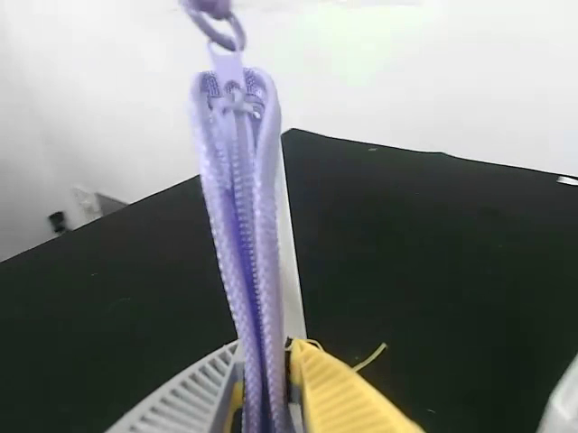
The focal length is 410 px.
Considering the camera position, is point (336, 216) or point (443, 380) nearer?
point (443, 380)

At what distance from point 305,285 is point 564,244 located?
0.700ft

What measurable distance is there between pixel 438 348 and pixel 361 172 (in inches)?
8.39

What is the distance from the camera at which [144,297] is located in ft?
1.08

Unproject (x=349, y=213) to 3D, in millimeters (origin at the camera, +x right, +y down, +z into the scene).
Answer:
(67, 2, 389)

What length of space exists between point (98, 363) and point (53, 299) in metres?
0.09

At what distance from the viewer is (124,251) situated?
372mm

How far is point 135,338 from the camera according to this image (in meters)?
0.30

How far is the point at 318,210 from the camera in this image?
0.40 meters

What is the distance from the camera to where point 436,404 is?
0.792 feet

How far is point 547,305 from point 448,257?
74 millimetres

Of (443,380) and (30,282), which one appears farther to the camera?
(30,282)

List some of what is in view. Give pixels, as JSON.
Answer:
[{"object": "slider", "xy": [232, 98]}, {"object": "zip", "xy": [236, 207]}, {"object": "pouch", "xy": [243, 253]}]

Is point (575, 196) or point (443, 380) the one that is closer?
point (443, 380)

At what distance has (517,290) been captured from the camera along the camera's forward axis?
0.994 feet

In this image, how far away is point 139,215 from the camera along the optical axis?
0.41 metres

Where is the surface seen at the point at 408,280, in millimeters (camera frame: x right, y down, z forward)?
(100, 54, 319)

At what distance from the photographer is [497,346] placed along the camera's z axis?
0.27 metres
